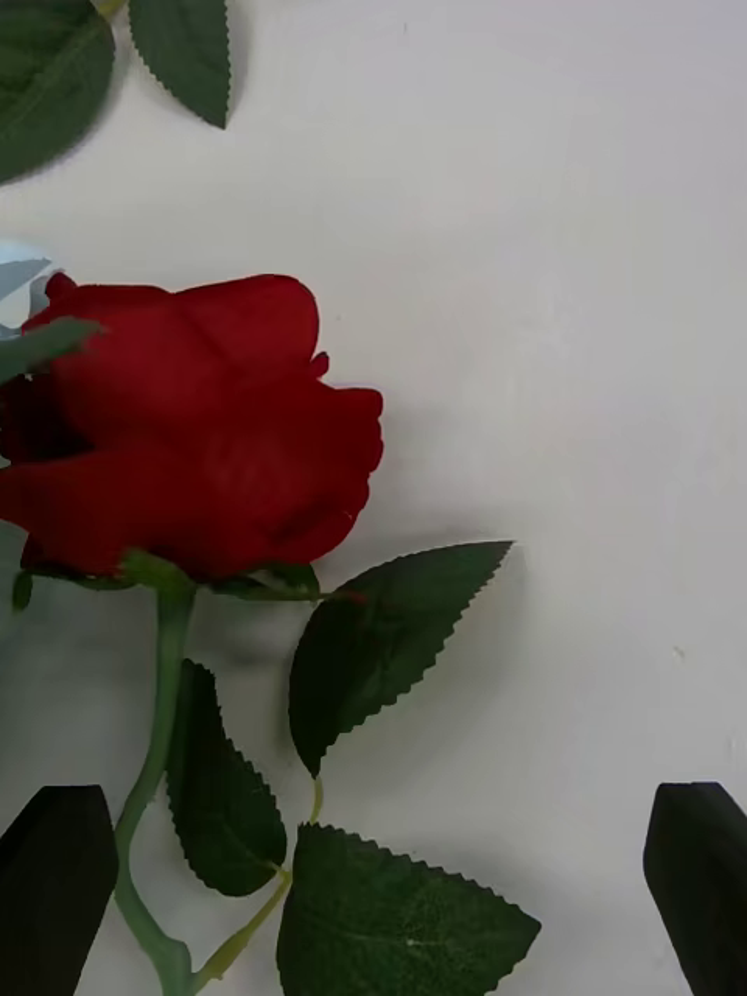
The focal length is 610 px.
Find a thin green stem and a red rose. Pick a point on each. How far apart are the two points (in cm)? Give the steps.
Thin green stem: pixel (171, 962), depth ≈ 12.8 cm
Red rose: pixel (218, 430), depth ≈ 11.0 cm
Offset across the image ≈ 11.2 cm
Depth offset = 12.8 - 11.0 = 1.8 cm
Total distance = √(offset across the image² + depth offset²) = √(11.2² + 1.8²) = 11.3 cm
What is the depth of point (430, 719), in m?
0.150
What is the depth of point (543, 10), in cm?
17.6
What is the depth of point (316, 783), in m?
0.151
